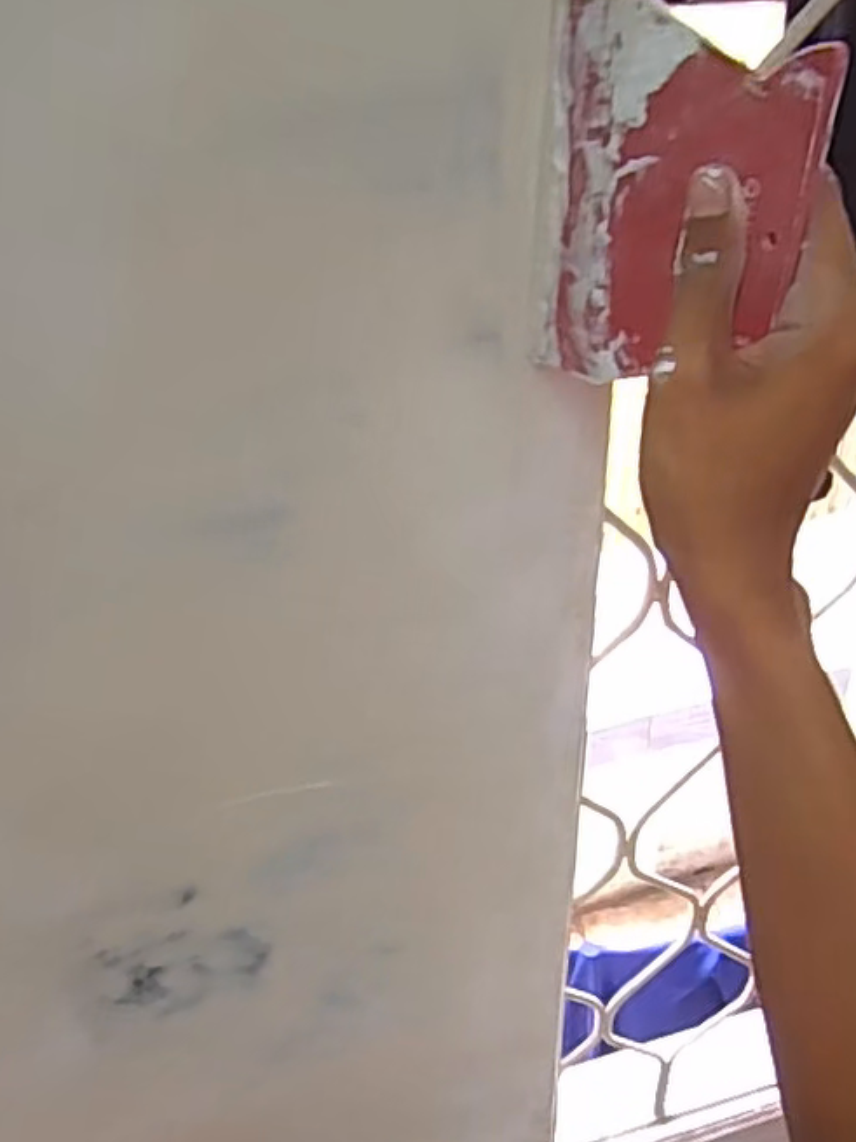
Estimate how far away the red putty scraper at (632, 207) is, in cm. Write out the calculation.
Opposite edges: (639, 0), (639, 377)
Actual size ≈ 13.1 cm
Apparent size = 377 − 0 = 377 px
Focal length ≈ 980 px
Distance = focal length × actual size ÷ apparent size = 980 × 13.1 ÷ 377 = 34.1 cm
